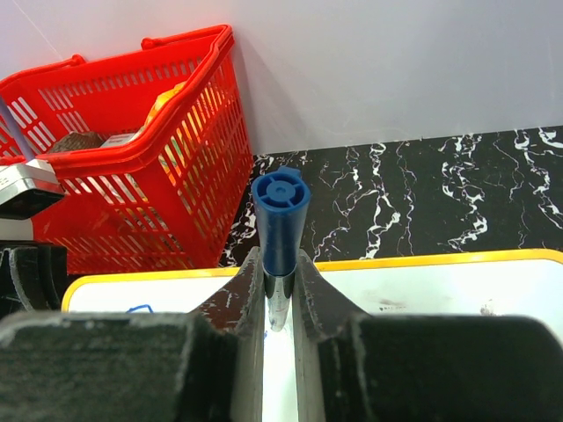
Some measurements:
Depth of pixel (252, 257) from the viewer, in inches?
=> 5.2 in.
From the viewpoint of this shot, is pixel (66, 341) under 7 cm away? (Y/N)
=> Y.
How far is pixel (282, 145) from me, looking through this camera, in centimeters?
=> 65.5 cm.
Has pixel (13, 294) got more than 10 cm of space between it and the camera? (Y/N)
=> Y.
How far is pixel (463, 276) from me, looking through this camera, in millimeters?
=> 189 mm.
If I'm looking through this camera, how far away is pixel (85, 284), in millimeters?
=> 260 mm.
